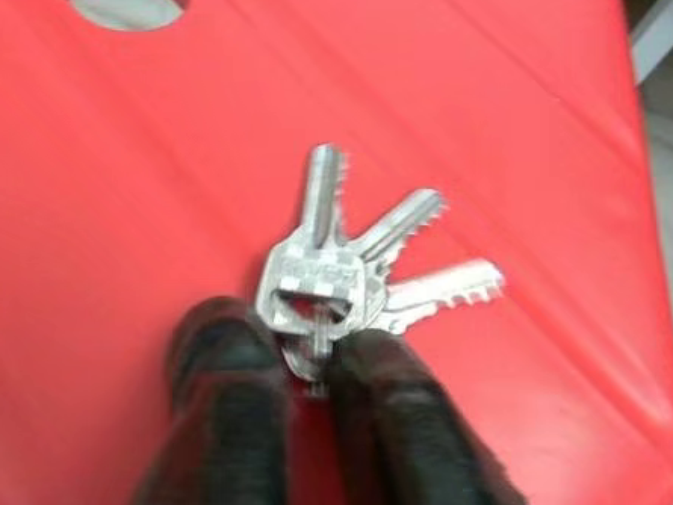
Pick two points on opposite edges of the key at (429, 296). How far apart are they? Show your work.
Real size ≈ 2.6 cm
Endpoints: (377, 316), (498, 270)
Size in pixels = sqrt((498 - 377)^2 + (316 - 270)^2) = 129 px
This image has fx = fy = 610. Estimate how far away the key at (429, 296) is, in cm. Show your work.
Distance = focal length * real size / size in pixels = 610 * 2.6 / 129 = 12.3 cm
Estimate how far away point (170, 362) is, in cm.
10.7
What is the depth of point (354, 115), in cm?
12.4
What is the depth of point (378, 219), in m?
0.12
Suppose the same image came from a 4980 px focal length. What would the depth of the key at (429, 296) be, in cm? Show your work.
Distance = focal length * real size / size in pixels = 4980 * 2.6 / 129 = 100.4 cm
